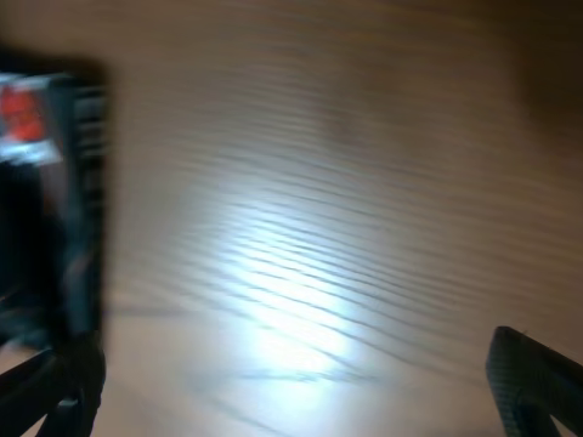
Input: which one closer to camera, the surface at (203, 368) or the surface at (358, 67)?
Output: The surface at (358, 67).
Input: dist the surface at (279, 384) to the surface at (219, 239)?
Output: ~8.6 centimetres.
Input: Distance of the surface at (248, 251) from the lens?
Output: ~19.2 centimetres.
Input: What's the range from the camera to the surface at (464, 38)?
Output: ~14.4 centimetres.
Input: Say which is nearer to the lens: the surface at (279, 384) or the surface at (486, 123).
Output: The surface at (486, 123).
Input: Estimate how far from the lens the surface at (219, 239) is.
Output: ~19.4 centimetres.
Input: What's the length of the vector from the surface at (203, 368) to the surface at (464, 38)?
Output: ~20.4 centimetres.
